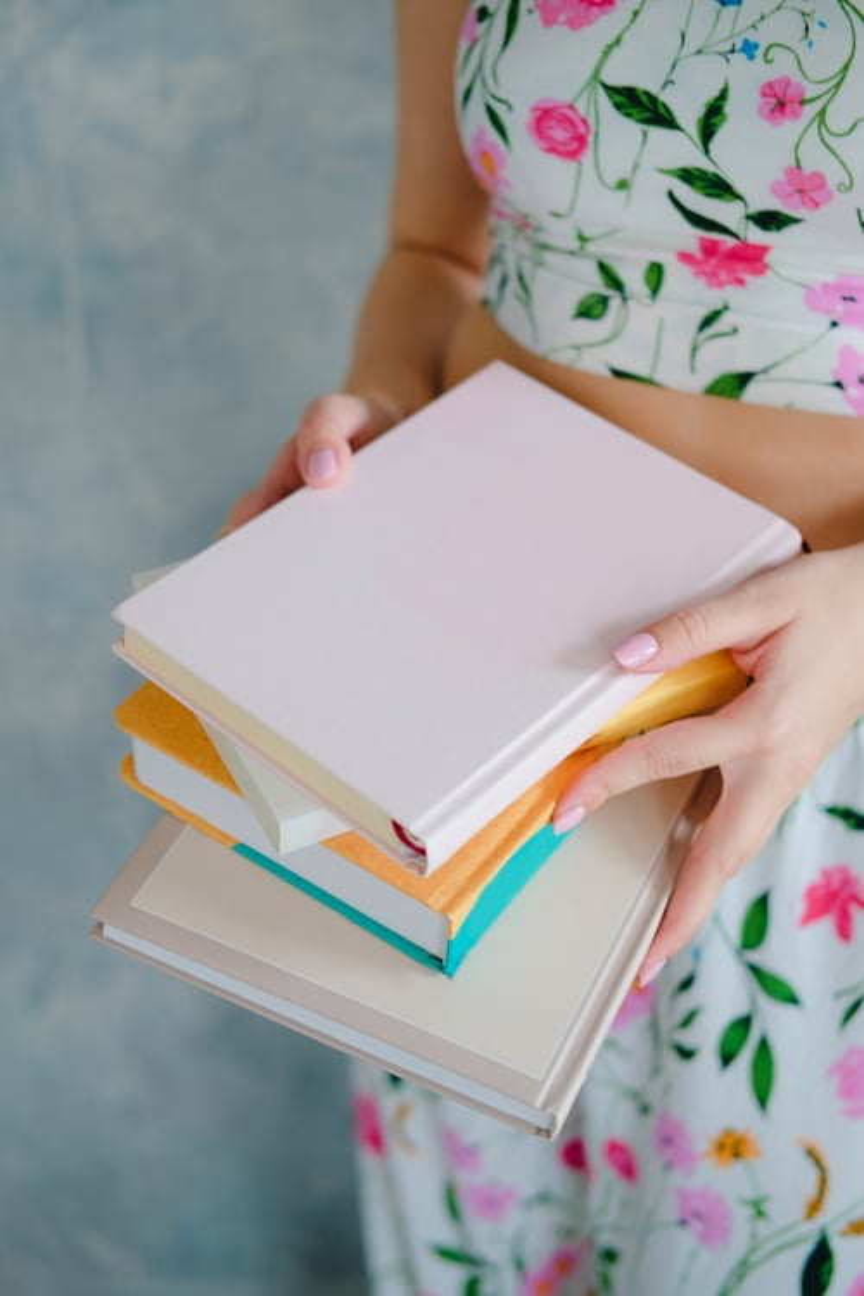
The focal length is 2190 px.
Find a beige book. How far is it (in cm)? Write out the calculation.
Location: (410, 1004)
Opposite edges: (94, 932), (638, 958)
Span in pixels = sqrt((638 - 94)^2 + (958 - 932)^2) = 545 px
Physical span ≈ 17.7 cm
Distance from the camera = focal length * physical span / span in pixels = 2190 * 17.7 / 545 = 71.1 cm
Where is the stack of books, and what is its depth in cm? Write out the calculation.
Location: (431, 743)
Opposite edges: (306, 1029), (571, 406)
Span in pixels = sqrt((571 - 306)^2 + (1029 - 406)^2) = 677 px
Physical span ≈ 21.7 cm
Distance from the camera = focal length * physical span / span in pixels = 2190 * 21.7 / 677 = 70.2 cm
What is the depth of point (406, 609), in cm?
68.8
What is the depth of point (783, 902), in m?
0.792
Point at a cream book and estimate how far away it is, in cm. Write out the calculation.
Location: (443, 607)
Opposite edges: (199, 711), (733, 493)
Span in pixels = sqrt((733 - 199)^2 + (711 - 493)^2) = 577 px
Physical span ≈ 18.2 cm
Distance from the camera = focal length * physical span / span in pixels = 2190 * 18.2 / 577 = 69.1 cm
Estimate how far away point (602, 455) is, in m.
0.748
